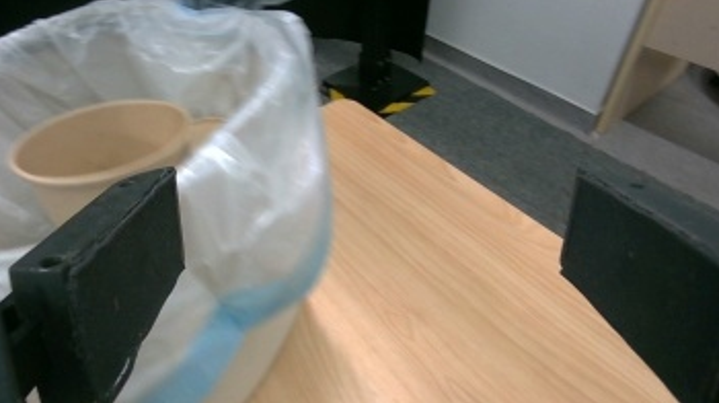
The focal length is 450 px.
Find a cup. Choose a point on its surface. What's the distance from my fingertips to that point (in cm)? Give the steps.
Where the fingertips would meet: at (369, 184), depth ≈ 11.2 cm
Cup: at (118, 138), depth ≈ 22.5 cm
Ahead = object depth − fingertip depth = 22.5 − 11.2 = 11.3 cm
Right of the fingertips ≈ -11.8 cm
Down from the fingertips ≈ -1.6 cm
Distance = √(ahead² + right² + down²) = √(11.3² + (-11.8)² + (-1.6)²) = 16.4 cm
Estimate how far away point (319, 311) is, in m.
0.39
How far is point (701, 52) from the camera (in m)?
1.15
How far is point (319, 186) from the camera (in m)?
0.23
